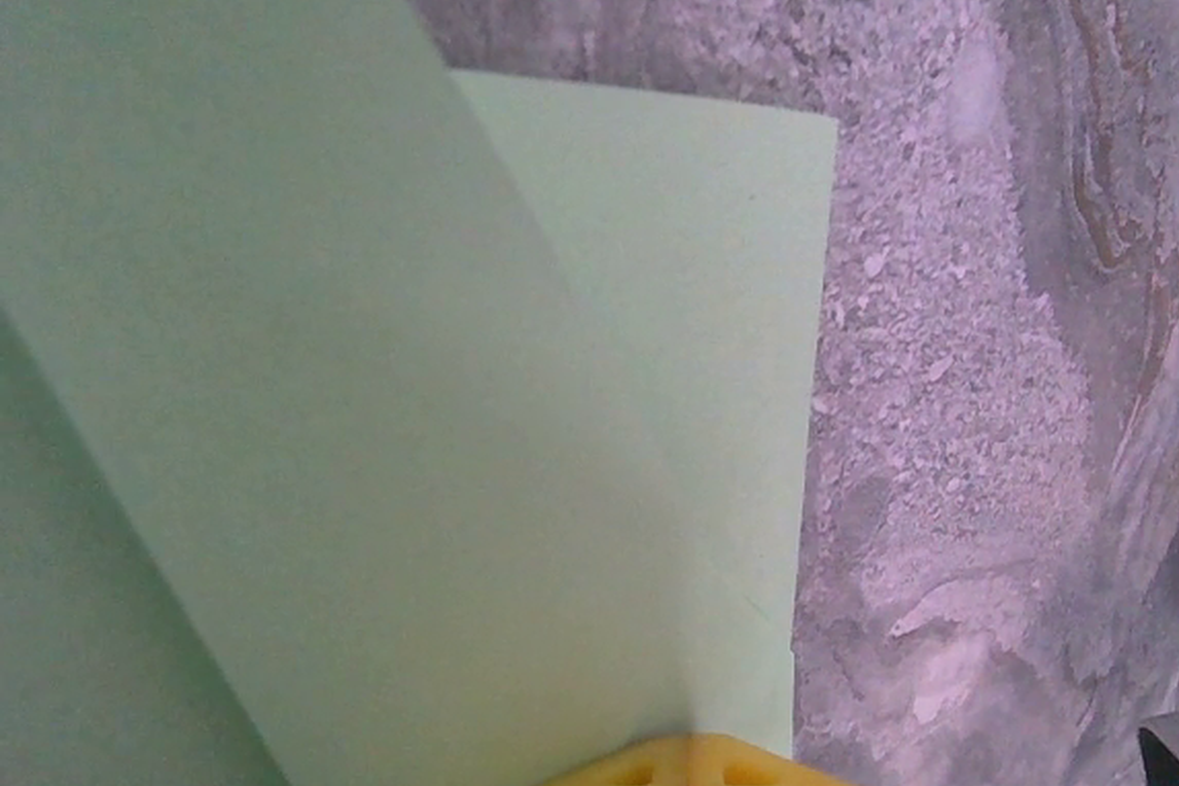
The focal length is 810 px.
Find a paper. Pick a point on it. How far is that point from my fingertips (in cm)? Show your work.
Where the fingertips would meet: at (679, 780), depth ≈ 9.3 cm
Paper: at (404, 474), depth ≈ 6.0 cm
Ahead = object depth − fingertip depth = 6.0 − 9.3 = -3.3 cm
Right of the fingertips ≈ -2.1 cm
Down from the fingertips ≈ -3.5 cm
Straight-line distance = √(ahead² + right² + down²) = √((-3.3)² + (-2.1)² + (-3.5)²) = 5.2 cm
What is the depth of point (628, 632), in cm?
8.0
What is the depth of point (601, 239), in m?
0.067
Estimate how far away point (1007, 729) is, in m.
0.167
